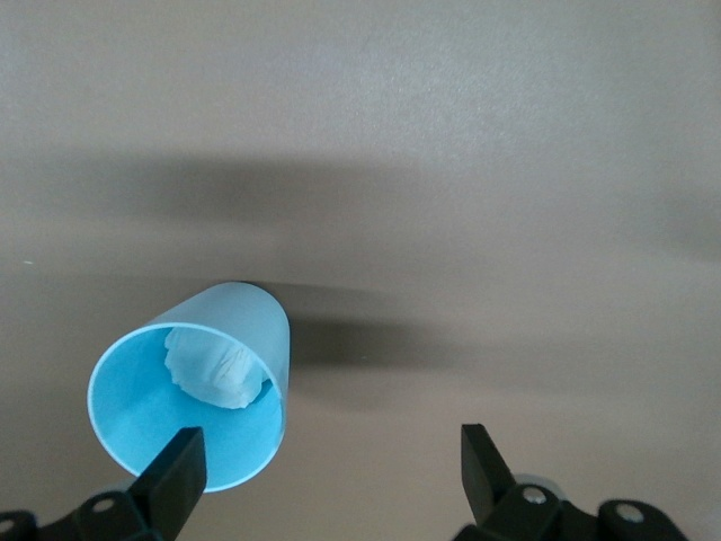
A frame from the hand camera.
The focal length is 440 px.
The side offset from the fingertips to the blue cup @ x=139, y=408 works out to 9.3 cm left.
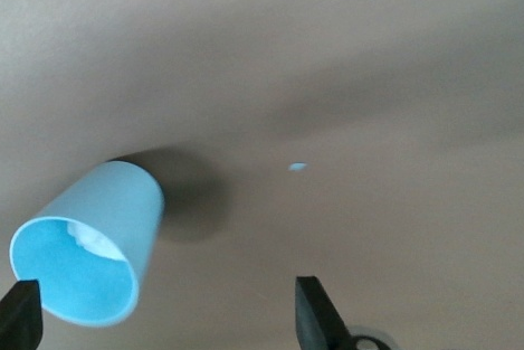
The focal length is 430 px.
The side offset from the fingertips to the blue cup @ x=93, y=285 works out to 5.0 cm left.
